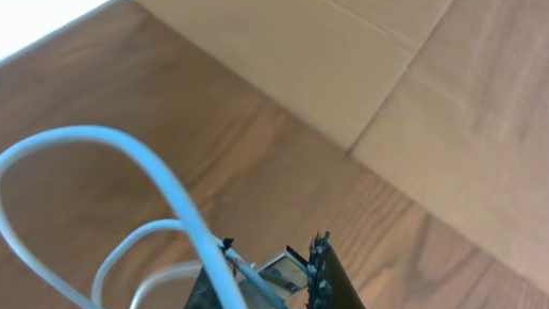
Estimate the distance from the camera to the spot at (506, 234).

37.5 cm

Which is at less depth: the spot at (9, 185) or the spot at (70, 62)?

the spot at (9, 185)

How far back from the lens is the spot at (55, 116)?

40.9 cm

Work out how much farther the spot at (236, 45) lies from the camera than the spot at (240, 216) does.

6.6 cm

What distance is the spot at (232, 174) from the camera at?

40.6 cm

